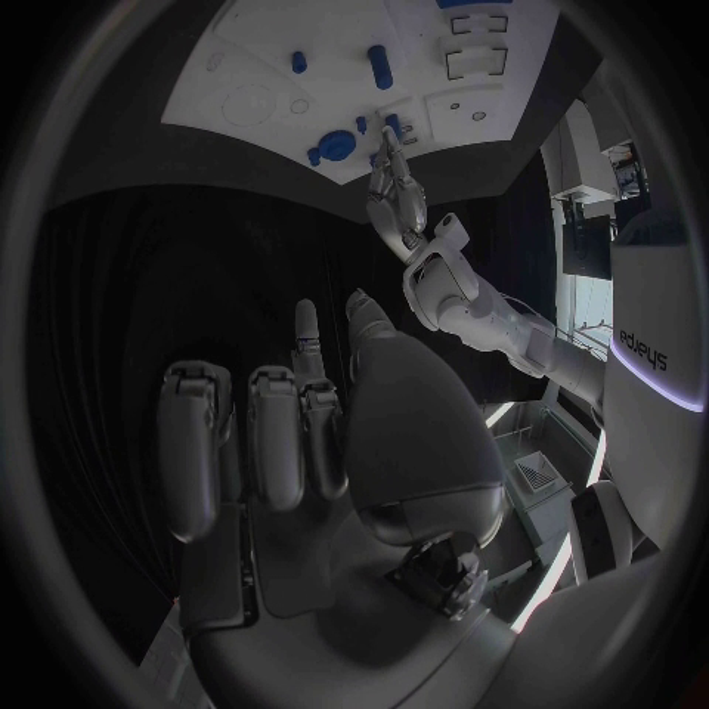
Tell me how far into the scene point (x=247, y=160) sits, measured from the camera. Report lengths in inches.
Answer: 9.2in
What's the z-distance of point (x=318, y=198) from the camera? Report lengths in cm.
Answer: 46.6cm
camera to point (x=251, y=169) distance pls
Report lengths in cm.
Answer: 26.1cm
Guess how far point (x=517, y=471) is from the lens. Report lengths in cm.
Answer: 209.9cm
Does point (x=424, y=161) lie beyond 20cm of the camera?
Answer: yep
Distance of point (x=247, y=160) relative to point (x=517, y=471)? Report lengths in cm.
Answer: 362.1cm
